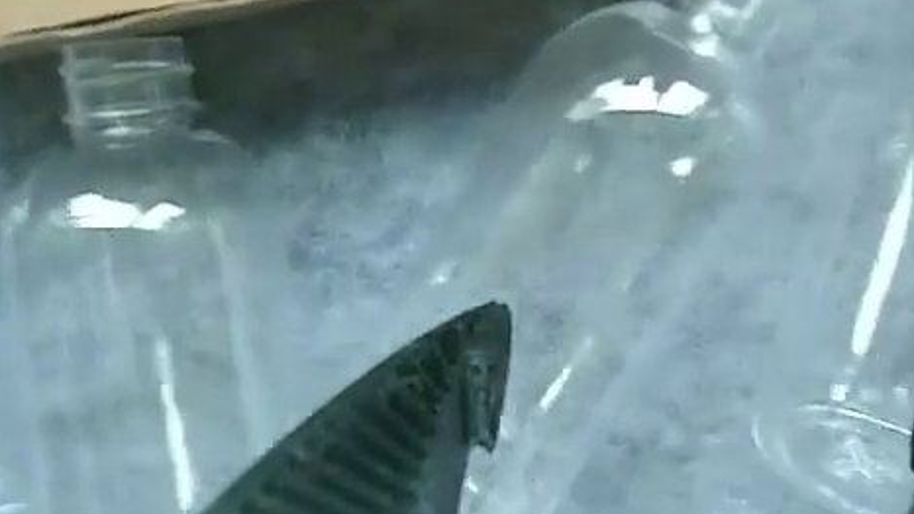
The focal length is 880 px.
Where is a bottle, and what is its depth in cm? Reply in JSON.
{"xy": [124, 281], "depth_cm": 16.0}
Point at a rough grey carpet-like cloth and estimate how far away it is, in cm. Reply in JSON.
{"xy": [355, 97], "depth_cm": 15.0}
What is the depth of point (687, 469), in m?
0.159
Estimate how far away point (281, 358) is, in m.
0.161
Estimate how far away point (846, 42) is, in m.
0.141
